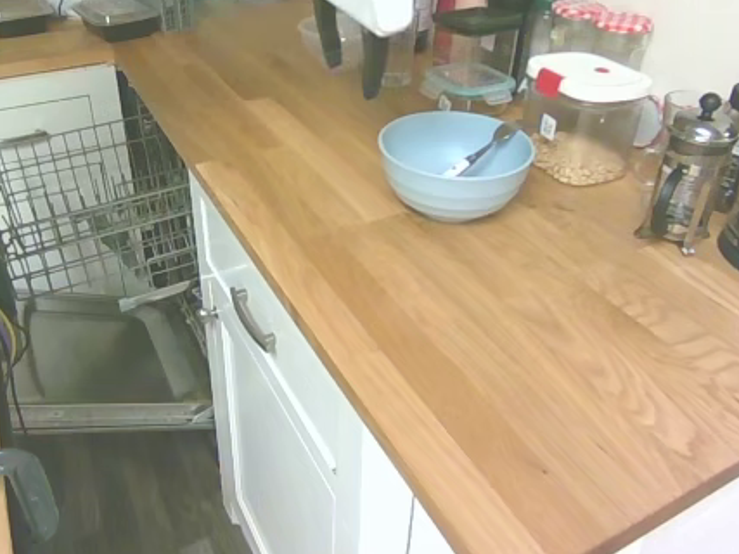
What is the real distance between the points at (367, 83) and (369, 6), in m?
0.105
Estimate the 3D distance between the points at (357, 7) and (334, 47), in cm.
12.5
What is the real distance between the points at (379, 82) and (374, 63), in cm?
3.1
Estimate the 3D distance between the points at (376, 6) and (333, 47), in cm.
16.9
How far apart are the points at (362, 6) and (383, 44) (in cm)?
5.6
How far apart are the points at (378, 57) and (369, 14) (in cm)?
6.7
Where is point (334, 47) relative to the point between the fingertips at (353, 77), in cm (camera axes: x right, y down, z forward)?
-2.2, -3.8, 1.5
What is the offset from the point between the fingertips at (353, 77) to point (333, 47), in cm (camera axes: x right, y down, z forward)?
-2.4, -3.8, 1.4
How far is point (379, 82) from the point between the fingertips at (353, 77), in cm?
5.1
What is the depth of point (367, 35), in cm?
70.7
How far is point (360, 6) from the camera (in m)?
0.683
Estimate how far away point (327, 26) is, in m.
0.794
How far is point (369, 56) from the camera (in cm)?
72.2
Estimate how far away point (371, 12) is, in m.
0.669
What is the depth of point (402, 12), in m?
0.658
